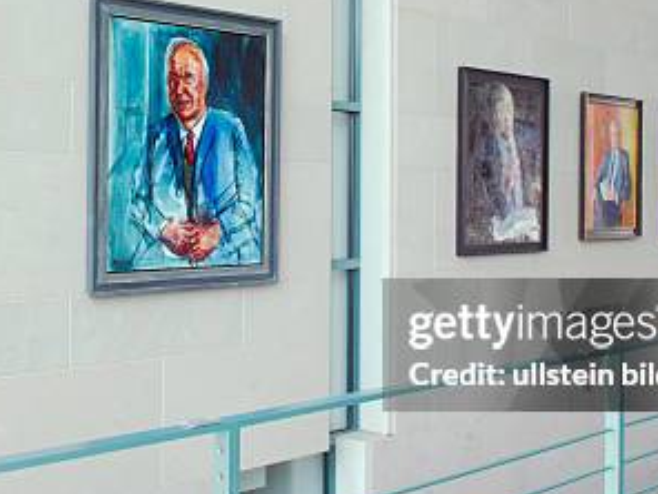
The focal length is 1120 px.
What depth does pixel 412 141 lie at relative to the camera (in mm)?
5454

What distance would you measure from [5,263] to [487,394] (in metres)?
3.09

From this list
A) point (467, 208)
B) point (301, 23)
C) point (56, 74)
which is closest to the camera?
point (56, 74)

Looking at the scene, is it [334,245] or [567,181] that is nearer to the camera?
[334,245]

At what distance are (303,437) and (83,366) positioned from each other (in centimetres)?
133

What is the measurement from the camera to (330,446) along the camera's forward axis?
5.32m

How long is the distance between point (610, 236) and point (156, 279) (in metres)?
3.48

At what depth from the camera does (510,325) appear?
244 inches

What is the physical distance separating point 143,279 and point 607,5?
152 inches

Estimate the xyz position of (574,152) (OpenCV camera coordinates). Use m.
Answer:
(1.42, -0.55, 6.57)

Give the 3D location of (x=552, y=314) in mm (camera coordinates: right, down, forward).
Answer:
(1264, 382, 6483)

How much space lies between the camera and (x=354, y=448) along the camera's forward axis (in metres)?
5.34

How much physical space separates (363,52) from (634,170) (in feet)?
8.09

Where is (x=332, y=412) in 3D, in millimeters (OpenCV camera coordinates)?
(13, 788, 5398)

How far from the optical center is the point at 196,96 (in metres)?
4.41

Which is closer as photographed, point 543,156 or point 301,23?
point 301,23

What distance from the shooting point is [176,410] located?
4.44 m

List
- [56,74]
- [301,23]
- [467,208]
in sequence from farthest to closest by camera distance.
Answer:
[467,208] → [301,23] → [56,74]

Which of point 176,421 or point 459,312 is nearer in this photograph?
point 176,421

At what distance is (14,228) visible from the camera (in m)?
3.82

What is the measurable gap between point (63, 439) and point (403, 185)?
2.15m

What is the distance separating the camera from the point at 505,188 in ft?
19.9

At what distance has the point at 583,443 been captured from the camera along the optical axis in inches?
267
